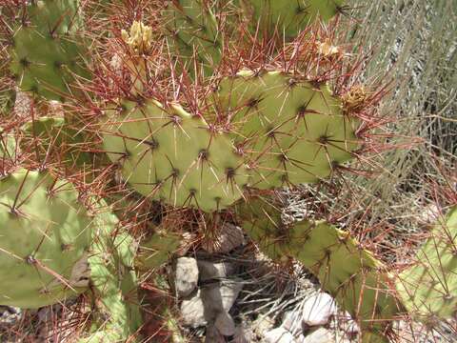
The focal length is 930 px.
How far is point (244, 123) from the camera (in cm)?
89.2
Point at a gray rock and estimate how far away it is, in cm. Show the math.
Position in the image: (186, 275)
Endpoints: (184, 295), (188, 257)
Size in pixels = √((188 − 184)² + (295 − 257)²) = 38 px
Actual size ≈ 4.7 cm
Distance from the camera = focal length × actual size ÷ size in pixels = 930 × 4.7 ÷ 38 = 115.0 cm
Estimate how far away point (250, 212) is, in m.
1.007
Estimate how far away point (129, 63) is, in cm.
85.2
